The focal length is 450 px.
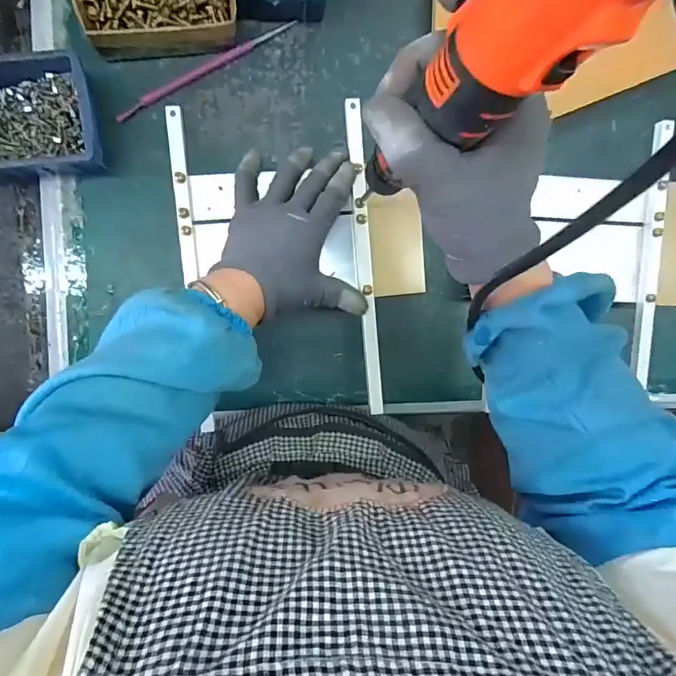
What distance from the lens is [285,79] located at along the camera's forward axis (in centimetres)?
45.6

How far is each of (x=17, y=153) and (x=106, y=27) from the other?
0.143m

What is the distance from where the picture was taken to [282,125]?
0.460 metres

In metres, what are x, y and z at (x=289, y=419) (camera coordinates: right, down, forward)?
(-0.044, 0.073, 0.397)

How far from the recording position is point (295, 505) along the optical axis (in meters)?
0.232

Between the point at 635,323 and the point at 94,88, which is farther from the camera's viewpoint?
the point at 635,323

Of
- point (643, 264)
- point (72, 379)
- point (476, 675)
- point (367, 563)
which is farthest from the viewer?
point (643, 264)

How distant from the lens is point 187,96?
17.54 inches

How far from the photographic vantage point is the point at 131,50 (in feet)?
1.356

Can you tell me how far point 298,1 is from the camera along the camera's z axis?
1.392 feet

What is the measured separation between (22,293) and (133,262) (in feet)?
0.372

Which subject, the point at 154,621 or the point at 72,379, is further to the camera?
the point at 72,379

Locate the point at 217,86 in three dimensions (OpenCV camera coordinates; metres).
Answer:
(-0.122, -0.253, 0.446)

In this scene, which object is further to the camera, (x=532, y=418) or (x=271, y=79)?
(x=271, y=79)

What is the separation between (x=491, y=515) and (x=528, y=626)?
0.200 ft

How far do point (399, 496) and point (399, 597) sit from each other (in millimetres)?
71

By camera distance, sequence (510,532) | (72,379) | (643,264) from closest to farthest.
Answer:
1. (510,532)
2. (72,379)
3. (643,264)

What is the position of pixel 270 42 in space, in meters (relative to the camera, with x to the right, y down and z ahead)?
(-0.069, -0.299, 0.451)

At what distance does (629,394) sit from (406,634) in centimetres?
20.7

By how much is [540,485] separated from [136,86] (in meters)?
0.497

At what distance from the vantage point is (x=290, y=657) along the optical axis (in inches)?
6.08

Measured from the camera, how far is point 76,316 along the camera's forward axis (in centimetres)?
44.7

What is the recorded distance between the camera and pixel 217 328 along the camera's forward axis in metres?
0.296
